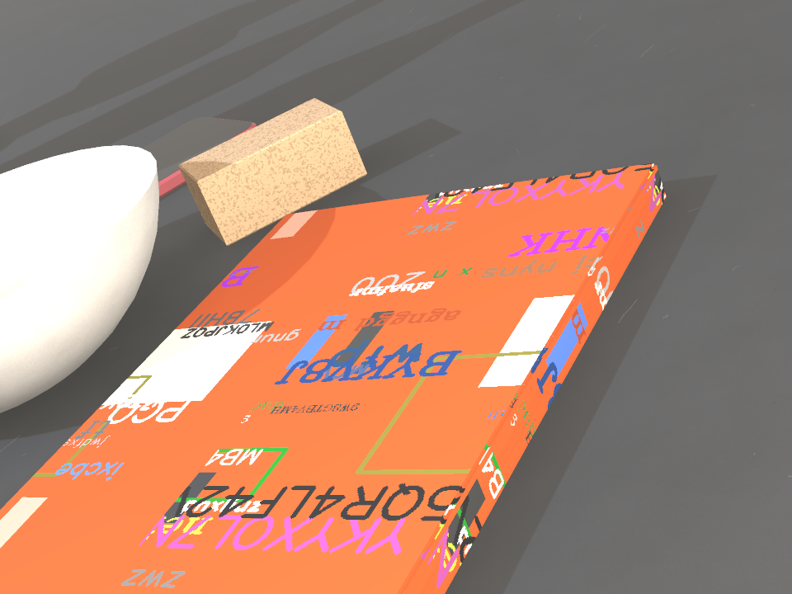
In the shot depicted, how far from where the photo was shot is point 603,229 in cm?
45.7

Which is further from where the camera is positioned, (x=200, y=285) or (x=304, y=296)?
(x=200, y=285)

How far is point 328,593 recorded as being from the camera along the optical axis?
0.335 metres

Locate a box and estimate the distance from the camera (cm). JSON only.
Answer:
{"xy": [273, 170], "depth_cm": 61.2}

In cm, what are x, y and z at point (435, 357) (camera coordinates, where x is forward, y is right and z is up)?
(42.1, 1.2, -1.9)

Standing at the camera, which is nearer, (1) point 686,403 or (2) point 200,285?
(1) point 686,403

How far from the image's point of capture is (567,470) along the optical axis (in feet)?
1.211

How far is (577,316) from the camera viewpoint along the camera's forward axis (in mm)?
422

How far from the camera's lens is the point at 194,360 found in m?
0.484

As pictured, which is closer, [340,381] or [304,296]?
[340,381]

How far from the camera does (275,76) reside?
0.848m

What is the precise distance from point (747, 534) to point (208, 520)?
154mm

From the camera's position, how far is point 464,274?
0.466m

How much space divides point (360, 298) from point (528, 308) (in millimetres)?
76

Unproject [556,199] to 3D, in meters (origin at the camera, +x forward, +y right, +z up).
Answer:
(0.493, 0.059, 0.036)

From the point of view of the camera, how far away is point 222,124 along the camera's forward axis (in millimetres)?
766

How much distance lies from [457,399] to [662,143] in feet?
0.635

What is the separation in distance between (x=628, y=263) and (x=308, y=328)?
0.375 feet
